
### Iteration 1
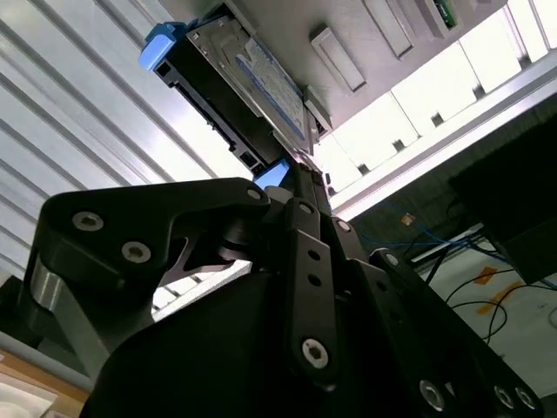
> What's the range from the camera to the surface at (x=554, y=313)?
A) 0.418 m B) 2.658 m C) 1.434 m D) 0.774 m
C) 1.434 m
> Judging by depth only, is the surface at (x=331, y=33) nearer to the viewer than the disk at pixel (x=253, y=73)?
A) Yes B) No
B) No

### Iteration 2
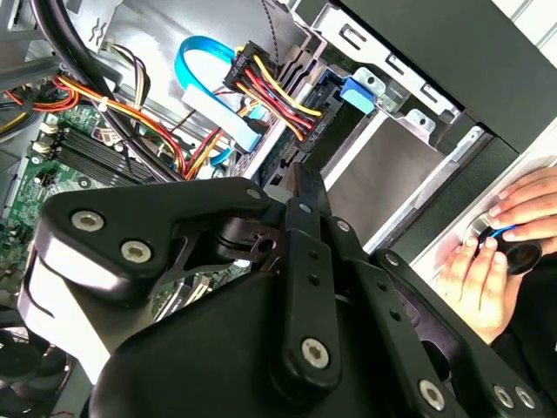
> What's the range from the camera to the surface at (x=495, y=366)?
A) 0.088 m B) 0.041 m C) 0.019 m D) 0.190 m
A) 0.088 m
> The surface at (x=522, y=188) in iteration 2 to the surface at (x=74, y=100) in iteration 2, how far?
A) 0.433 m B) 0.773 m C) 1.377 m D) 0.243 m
A) 0.433 m
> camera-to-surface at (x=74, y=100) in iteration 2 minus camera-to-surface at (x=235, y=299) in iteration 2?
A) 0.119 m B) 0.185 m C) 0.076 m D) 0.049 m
B) 0.185 m
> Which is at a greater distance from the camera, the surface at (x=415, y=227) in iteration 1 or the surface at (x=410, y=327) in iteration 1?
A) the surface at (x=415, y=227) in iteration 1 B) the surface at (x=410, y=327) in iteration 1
A) the surface at (x=415, y=227) in iteration 1
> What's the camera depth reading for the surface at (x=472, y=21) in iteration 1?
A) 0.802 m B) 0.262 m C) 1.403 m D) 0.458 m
B) 0.262 m
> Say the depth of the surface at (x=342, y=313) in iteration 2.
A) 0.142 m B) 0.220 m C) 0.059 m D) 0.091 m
D) 0.091 m
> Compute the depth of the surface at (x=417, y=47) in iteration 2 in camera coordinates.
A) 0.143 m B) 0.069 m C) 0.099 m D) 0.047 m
A) 0.143 m
